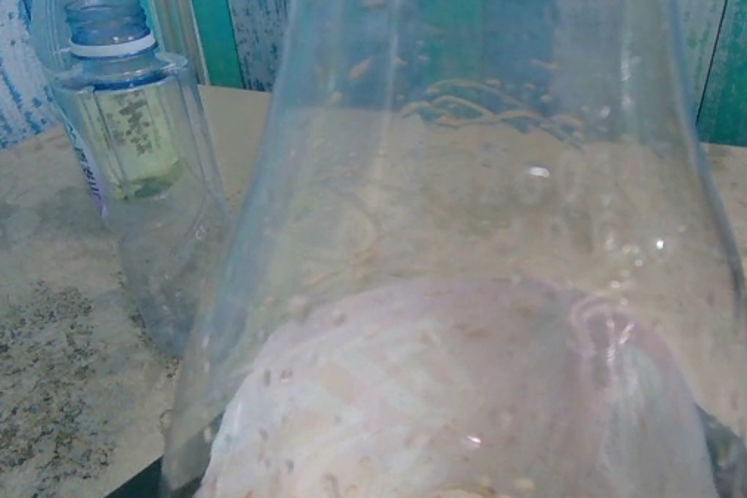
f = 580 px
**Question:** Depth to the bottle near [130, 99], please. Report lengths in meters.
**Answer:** roughly 0.234 meters

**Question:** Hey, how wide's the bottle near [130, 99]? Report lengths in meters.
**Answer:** roughly 0.051 meters

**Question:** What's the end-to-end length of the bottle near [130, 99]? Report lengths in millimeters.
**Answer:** roughly 142 millimeters

